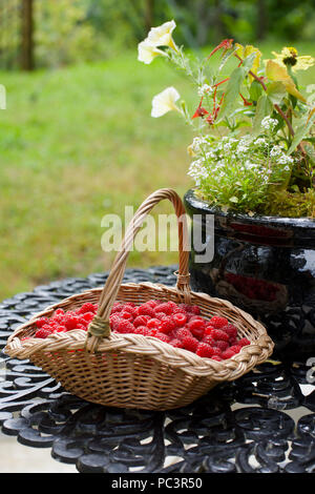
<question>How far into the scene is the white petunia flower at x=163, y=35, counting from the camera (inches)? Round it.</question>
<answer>51 inches.</answer>
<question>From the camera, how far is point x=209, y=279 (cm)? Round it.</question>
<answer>It's about 130 centimetres away.</answer>
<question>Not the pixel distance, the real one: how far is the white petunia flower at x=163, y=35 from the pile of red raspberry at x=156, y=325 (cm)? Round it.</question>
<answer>Estimated: 44 centimetres.</answer>
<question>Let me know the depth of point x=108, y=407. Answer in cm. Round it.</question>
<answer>Roughly 112 centimetres.</answer>
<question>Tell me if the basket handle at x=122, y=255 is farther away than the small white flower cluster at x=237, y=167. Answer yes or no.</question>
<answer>No.</answer>
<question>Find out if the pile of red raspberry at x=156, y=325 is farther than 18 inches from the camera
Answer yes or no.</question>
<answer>Yes.</answer>
